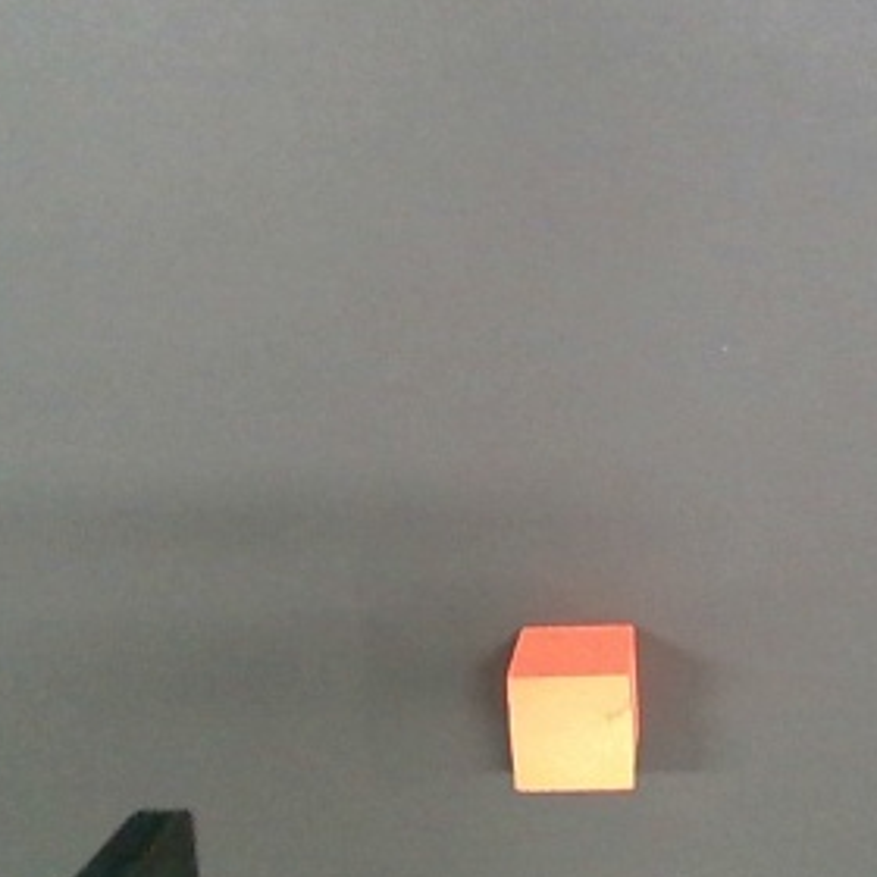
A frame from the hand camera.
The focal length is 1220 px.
Query: Which way, right or left, is the correct direction to pan the camera to centre the orange block at (571, 687)?
Result: right
Query: If this photo were rotated 180 degrees, would the orange block at (571, 687) end up left of centre?
Result: yes
